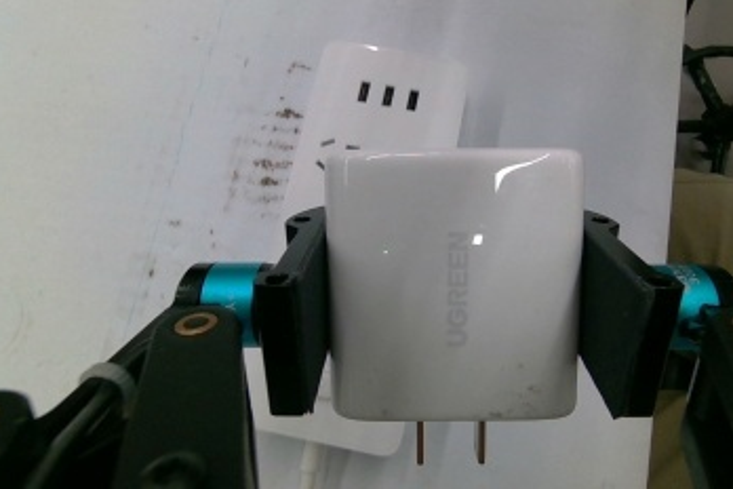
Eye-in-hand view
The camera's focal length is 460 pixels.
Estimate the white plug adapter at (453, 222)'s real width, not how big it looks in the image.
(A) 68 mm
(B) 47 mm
B

